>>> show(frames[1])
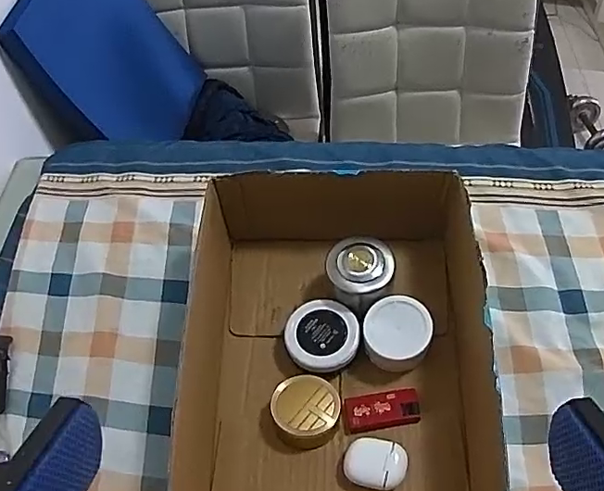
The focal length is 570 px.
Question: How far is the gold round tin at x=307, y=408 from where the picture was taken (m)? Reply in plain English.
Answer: It's 0.497 meters away.

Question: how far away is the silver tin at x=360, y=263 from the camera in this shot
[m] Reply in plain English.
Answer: 0.551 meters from the camera.

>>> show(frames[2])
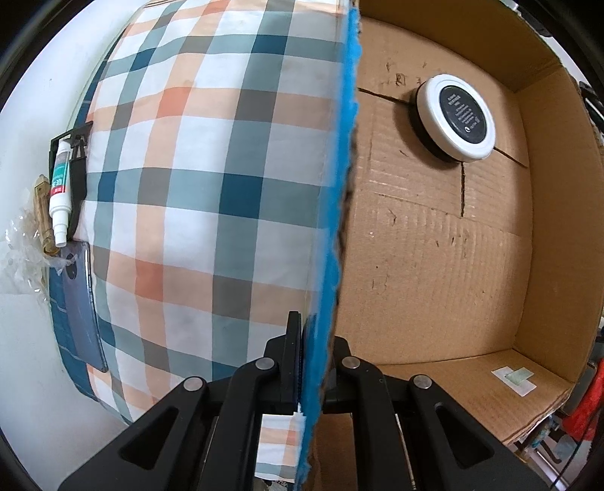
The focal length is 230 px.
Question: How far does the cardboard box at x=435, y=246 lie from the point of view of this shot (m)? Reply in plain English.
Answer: The camera is 0.154 meters from the cardboard box at x=435, y=246.

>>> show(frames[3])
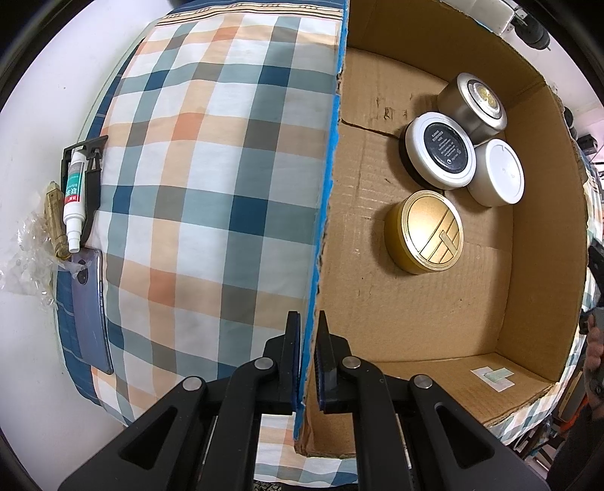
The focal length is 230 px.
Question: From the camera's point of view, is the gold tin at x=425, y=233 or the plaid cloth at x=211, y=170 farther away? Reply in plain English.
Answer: The plaid cloth is further away.

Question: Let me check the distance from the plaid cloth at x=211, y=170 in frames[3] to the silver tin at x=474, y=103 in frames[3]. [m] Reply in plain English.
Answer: approx 0.242 meters

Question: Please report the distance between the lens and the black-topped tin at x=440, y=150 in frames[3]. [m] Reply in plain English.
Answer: About 0.156 meters.

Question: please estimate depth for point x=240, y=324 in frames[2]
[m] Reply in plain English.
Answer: Roughly 0.162 meters from the viewpoint.

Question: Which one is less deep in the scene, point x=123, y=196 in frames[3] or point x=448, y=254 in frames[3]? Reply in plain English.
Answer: Looks like point x=448, y=254 in frames[3].

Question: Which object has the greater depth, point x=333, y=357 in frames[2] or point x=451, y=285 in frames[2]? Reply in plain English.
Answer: Farther: point x=451, y=285 in frames[2]

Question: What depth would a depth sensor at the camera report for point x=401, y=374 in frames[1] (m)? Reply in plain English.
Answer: It's roughly 0.541 meters from the lens.

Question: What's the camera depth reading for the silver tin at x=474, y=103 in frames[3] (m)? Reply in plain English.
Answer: 0.128 meters or so.

